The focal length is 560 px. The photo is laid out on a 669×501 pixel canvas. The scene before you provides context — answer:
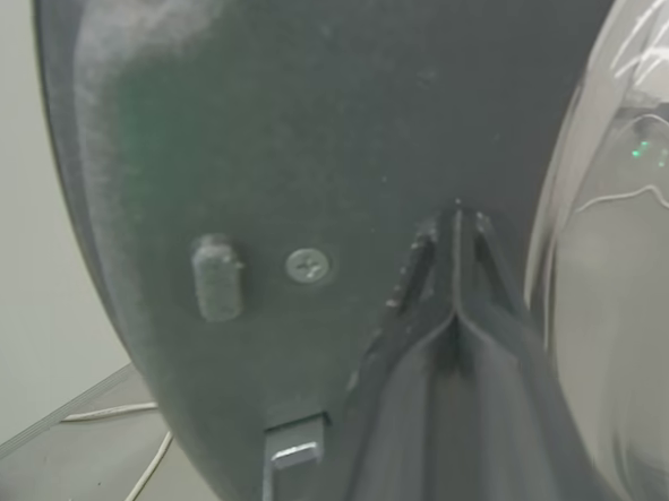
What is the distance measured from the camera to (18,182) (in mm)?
639

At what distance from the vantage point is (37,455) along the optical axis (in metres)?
0.875

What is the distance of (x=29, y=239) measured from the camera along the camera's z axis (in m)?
0.683

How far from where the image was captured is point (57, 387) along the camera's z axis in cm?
82.3

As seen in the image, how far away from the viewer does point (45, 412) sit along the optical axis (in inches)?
32.58

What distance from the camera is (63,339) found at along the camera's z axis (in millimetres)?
789

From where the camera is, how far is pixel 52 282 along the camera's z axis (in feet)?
2.418

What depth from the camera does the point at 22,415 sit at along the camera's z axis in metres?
0.806

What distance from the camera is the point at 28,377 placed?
78.3 cm
